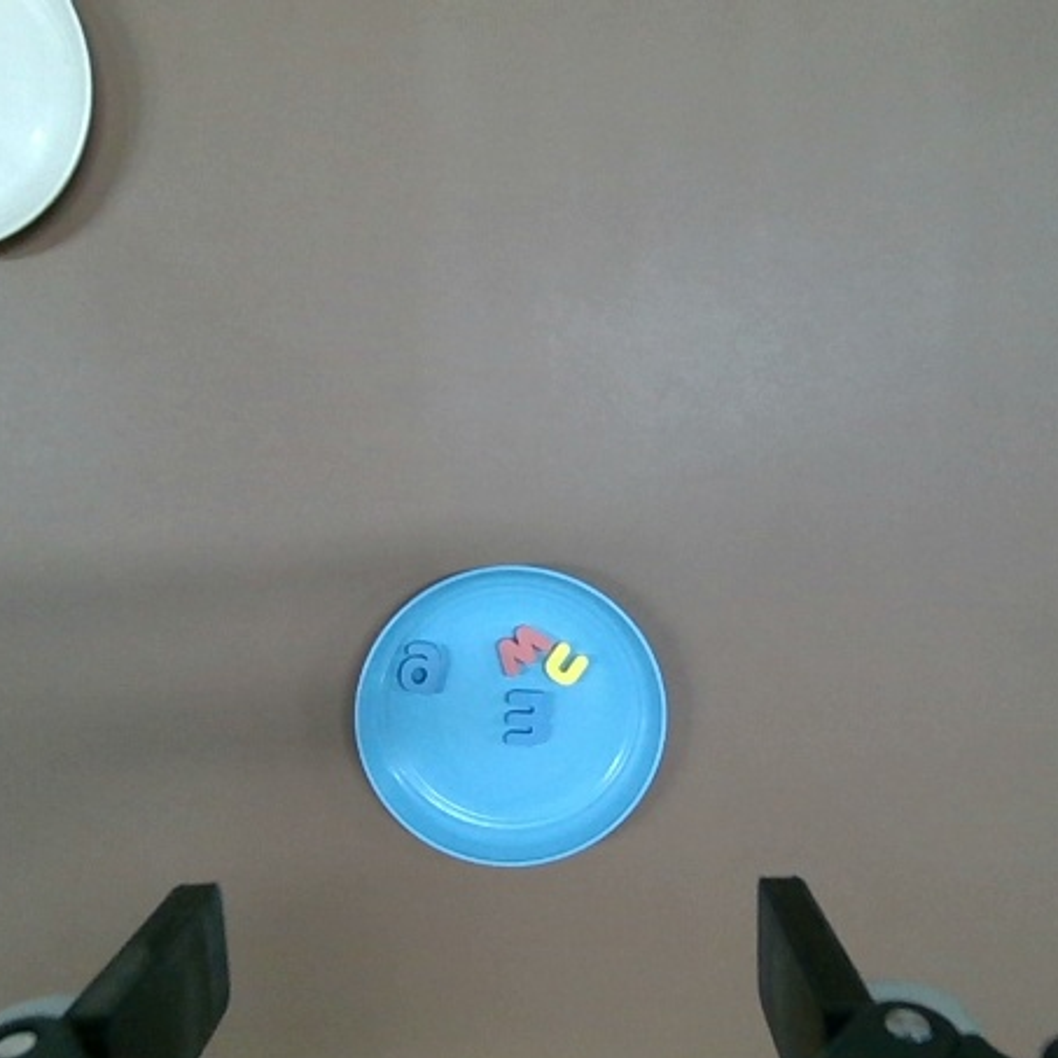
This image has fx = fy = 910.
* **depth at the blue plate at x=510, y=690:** 58.9 centimetres
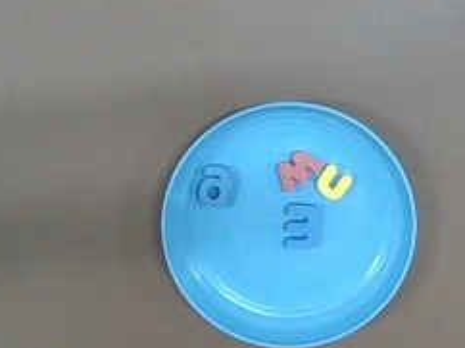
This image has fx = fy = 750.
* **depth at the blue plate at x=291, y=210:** 59.2 centimetres
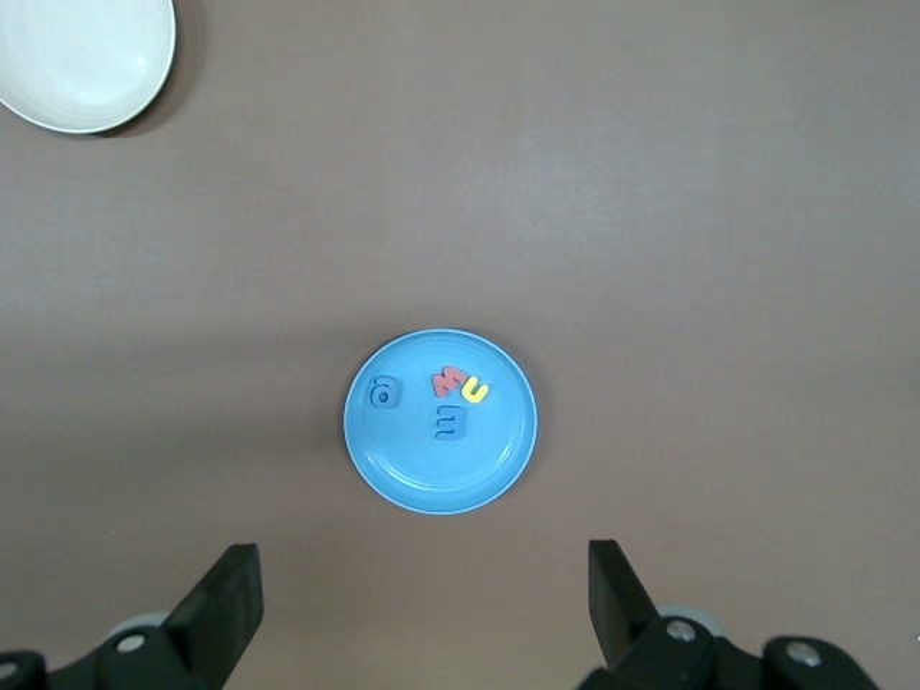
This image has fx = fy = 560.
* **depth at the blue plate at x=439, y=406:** 58.4 centimetres
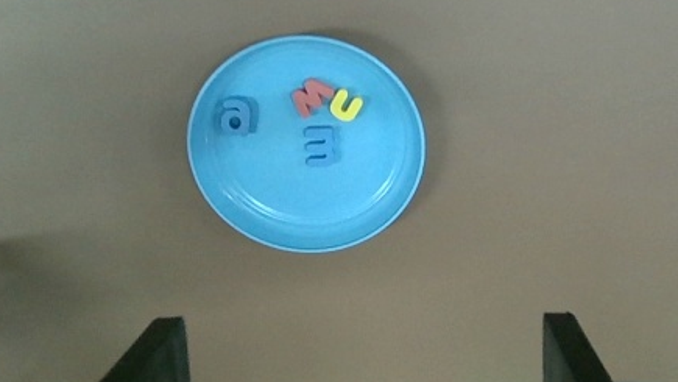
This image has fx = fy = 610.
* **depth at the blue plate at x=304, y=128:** 51.6 centimetres
